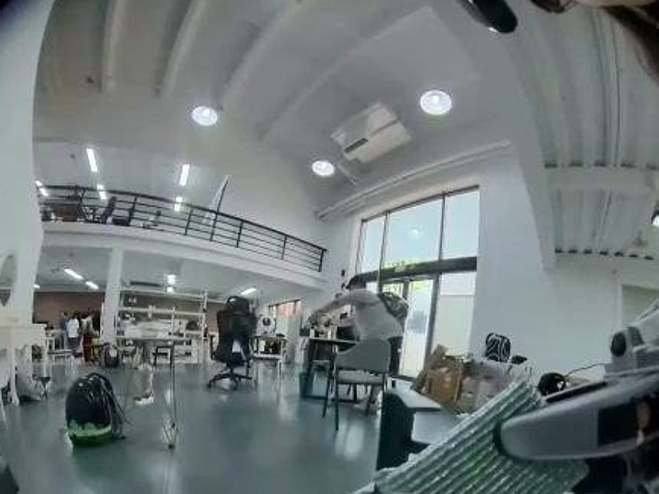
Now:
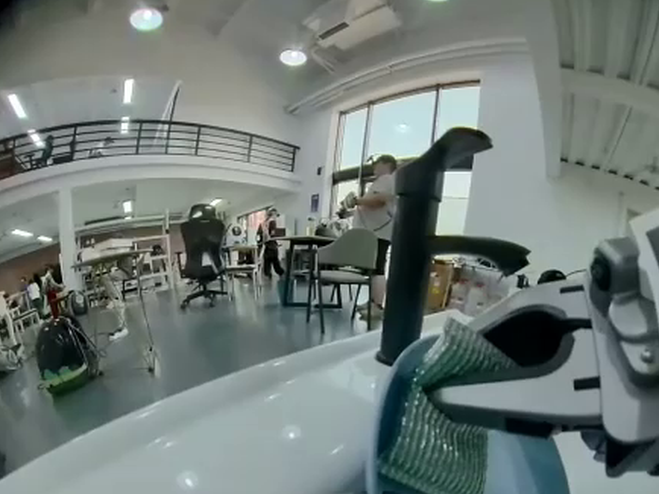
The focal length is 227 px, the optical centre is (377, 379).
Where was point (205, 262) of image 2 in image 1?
[235, 349]
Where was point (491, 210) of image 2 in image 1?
[496, 307]
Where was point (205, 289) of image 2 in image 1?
[232, 372]
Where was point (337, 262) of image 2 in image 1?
[354, 366]
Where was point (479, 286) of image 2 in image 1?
[488, 379]
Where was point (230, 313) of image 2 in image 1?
[251, 398]
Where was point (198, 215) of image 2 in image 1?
[233, 300]
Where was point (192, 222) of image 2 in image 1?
[227, 309]
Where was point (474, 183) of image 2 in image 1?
[479, 281]
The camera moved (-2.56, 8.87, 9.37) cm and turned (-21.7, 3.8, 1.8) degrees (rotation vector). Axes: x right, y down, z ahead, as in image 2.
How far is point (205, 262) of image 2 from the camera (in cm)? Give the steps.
Match in image 1: (235, 349)
Lens distortion: too large to triangulate
Depth ≈ 207.5 cm
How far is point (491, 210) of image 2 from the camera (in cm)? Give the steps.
Match in image 1: (496, 307)
Lens distortion: too large to triangulate
Depth ≈ 282.2 cm
